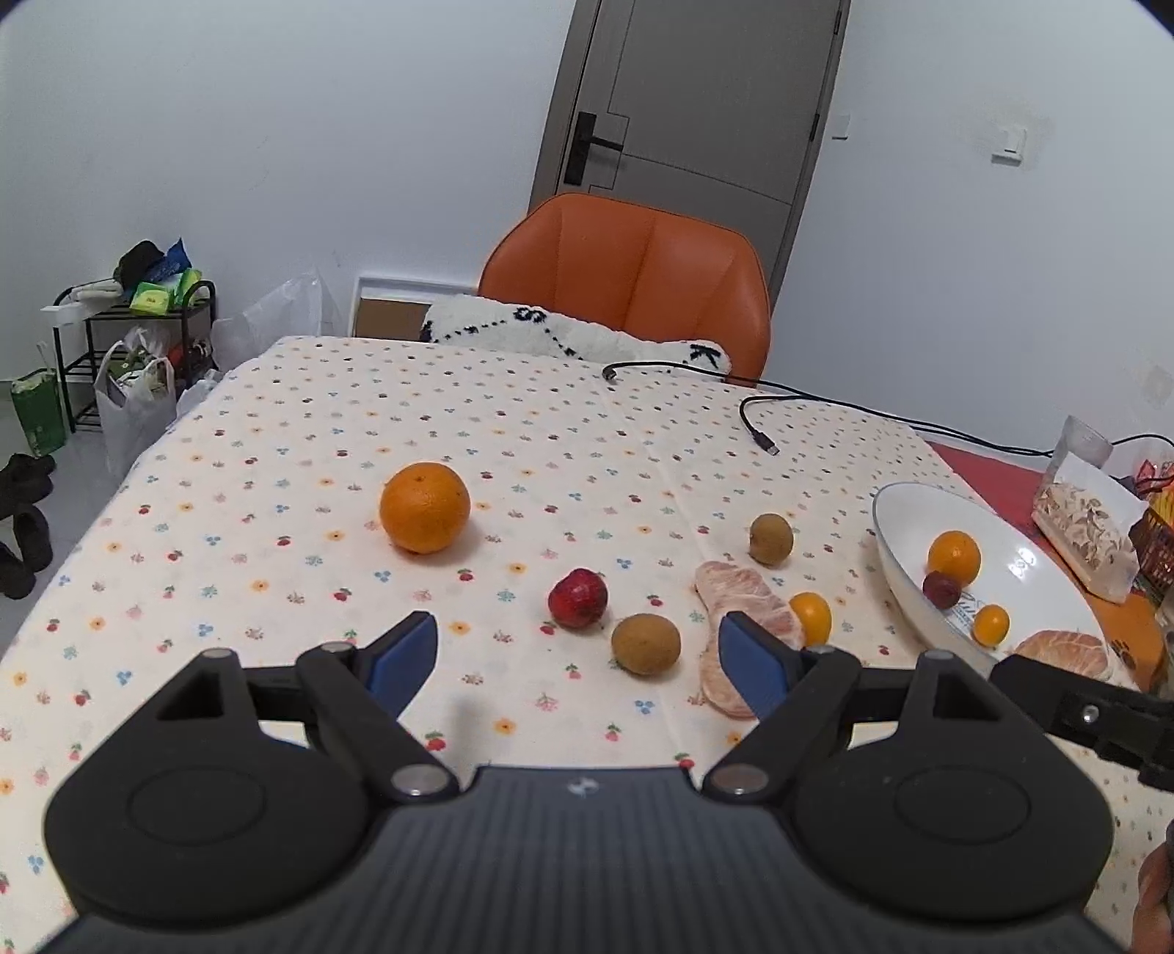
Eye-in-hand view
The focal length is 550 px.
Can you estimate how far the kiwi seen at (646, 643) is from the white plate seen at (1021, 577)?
12.6 inches
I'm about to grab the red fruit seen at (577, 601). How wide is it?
1.0 inches
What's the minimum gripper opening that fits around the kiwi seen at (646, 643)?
1.1 inches
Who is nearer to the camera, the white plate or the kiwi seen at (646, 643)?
the kiwi
